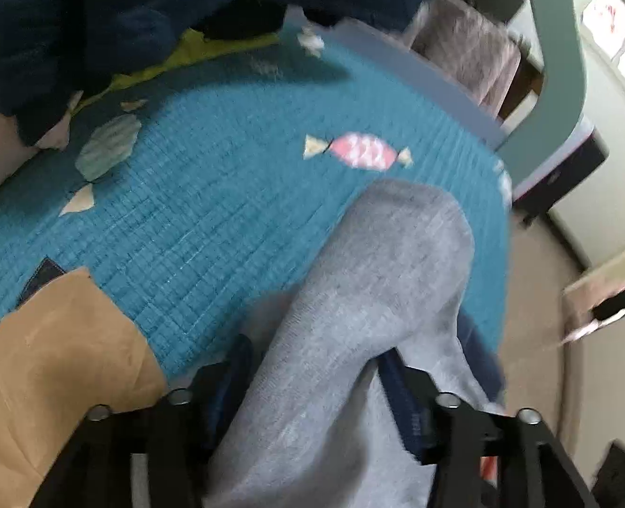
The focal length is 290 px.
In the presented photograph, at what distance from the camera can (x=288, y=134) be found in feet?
0.986

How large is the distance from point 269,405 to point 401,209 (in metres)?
0.080

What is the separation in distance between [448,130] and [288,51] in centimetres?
34.2

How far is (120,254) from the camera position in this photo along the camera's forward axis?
0.168 meters

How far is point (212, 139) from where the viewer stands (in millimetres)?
255

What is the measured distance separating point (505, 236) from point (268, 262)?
15.25 inches

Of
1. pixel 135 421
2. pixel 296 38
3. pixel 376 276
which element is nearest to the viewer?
pixel 135 421

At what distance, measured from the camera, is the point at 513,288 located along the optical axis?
124.8 centimetres

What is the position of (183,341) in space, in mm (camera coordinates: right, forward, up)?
(-79, 159, -53)

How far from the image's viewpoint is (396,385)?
83 millimetres

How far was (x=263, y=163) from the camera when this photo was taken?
0.263m

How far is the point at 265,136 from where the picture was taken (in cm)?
28.5

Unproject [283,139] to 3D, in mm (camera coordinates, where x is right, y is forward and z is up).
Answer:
(-31, 292, 123)

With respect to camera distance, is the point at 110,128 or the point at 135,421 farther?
the point at 110,128

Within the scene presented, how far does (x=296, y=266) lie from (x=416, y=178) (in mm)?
227

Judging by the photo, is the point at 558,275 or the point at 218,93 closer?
the point at 218,93

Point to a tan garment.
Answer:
(40, 367)

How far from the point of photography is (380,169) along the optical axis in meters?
0.330
